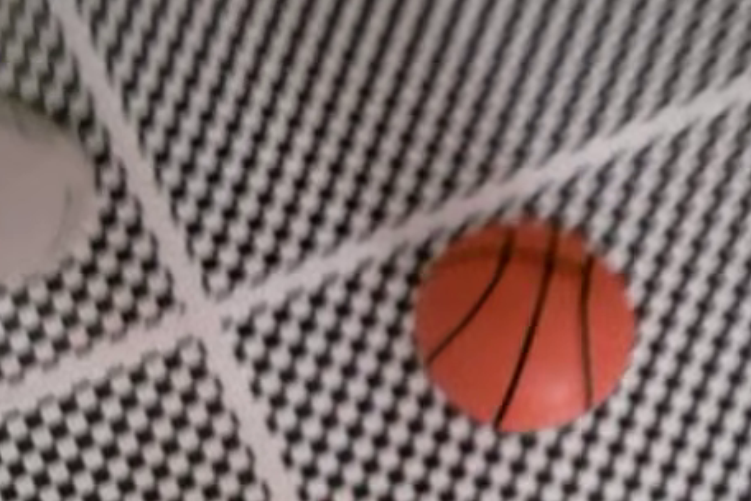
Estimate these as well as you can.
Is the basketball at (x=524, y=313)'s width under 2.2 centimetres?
No.
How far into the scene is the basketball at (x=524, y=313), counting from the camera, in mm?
About 138 millimetres.
